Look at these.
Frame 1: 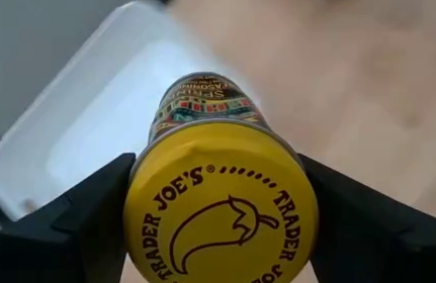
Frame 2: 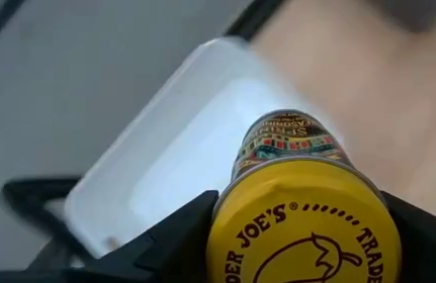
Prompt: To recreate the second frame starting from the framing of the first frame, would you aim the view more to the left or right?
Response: left

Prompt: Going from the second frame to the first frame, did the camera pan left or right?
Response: right

